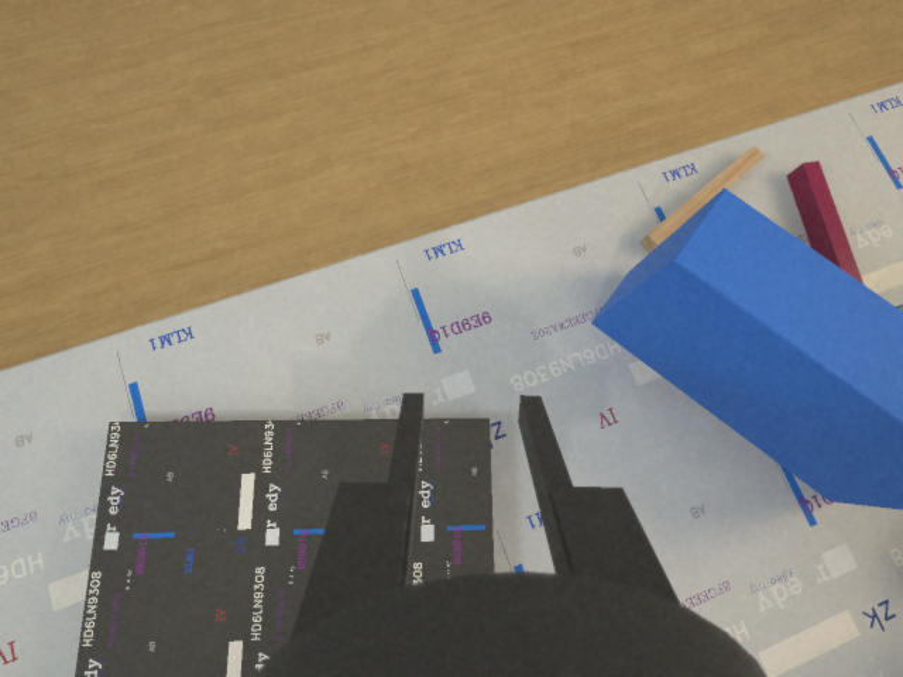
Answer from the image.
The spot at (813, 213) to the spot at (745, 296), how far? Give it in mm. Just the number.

181

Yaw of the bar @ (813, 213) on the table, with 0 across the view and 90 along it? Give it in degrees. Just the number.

80

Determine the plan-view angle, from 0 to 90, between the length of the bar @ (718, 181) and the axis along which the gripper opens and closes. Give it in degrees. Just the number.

41

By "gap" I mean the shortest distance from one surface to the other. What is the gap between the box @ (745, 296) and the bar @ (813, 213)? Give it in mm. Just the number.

66

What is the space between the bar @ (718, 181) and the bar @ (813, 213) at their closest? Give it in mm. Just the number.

24

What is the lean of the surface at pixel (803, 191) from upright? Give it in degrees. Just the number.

1

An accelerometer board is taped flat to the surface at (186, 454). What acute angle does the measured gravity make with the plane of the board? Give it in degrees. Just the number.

90

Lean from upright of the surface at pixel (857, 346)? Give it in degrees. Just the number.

90

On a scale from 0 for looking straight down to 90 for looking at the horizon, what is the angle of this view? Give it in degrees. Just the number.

13

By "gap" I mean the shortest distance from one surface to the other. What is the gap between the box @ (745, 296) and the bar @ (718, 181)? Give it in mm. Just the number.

20

